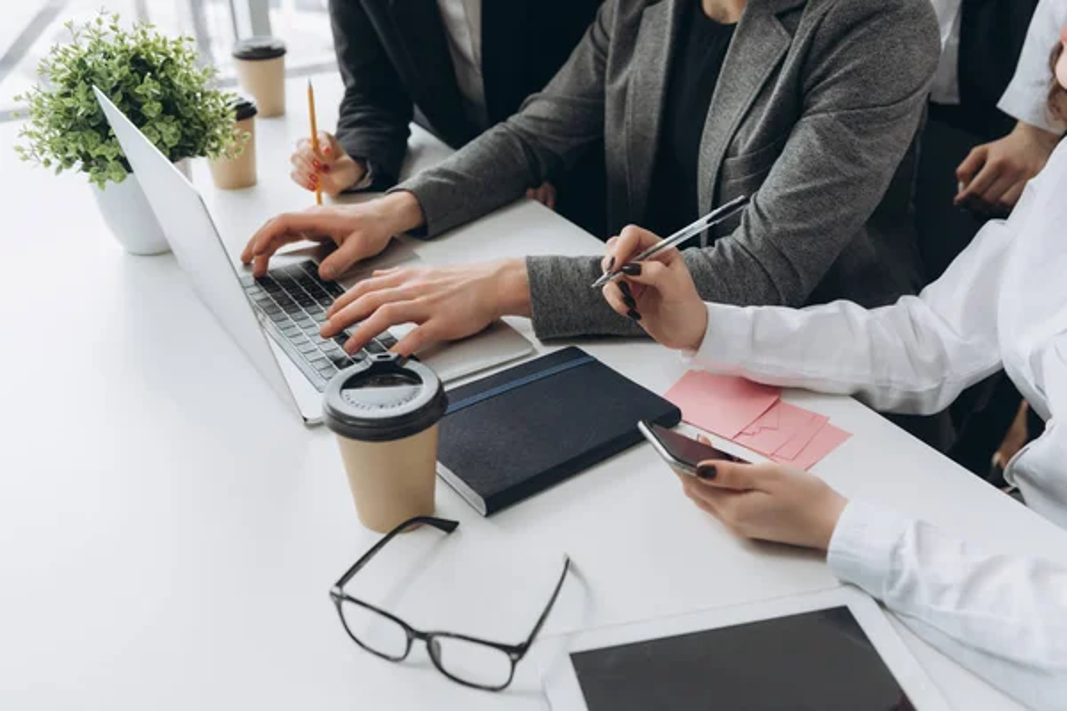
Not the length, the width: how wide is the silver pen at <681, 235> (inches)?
0.3

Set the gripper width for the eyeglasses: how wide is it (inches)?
5.1

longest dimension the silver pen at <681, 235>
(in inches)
5.6

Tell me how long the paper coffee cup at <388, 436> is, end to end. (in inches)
4.6

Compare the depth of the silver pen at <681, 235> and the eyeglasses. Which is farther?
silver pen

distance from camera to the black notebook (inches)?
44.5

